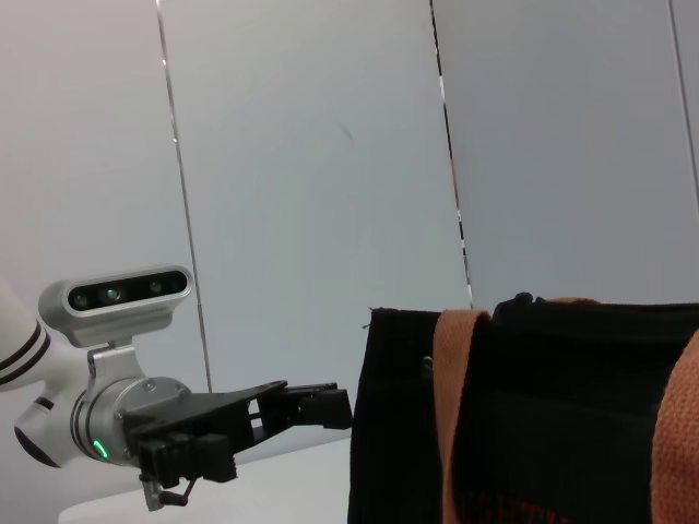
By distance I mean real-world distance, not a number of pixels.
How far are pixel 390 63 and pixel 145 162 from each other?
1.215 ft

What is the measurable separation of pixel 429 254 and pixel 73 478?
543 millimetres

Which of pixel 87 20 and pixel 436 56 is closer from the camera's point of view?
pixel 87 20

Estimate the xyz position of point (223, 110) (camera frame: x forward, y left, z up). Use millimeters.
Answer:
(862, 173, 198)

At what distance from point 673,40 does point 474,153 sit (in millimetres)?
328

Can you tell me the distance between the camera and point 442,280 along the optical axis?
0.968 metres

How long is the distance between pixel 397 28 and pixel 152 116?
37.0cm

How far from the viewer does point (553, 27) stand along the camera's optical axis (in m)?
0.774

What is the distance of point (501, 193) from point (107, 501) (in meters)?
0.627

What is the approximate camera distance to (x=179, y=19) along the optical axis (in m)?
0.844

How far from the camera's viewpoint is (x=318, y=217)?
905mm

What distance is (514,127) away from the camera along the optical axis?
856 millimetres

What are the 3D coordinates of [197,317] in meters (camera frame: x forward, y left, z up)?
(0.842, 0.203, -0.068)

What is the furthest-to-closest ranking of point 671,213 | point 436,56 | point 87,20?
point 436,56
point 87,20
point 671,213

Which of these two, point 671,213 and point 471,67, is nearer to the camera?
point 671,213

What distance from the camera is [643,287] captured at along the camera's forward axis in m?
0.715

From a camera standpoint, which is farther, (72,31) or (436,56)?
(436,56)

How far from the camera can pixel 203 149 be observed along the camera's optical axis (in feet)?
2.795

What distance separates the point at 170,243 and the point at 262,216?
12.3 cm

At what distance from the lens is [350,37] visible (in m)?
0.929

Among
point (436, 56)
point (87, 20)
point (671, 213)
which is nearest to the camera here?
point (671, 213)

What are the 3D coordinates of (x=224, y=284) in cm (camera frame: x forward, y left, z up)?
(85.8, 17.2, -2.7)

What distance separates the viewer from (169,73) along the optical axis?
33.09 inches
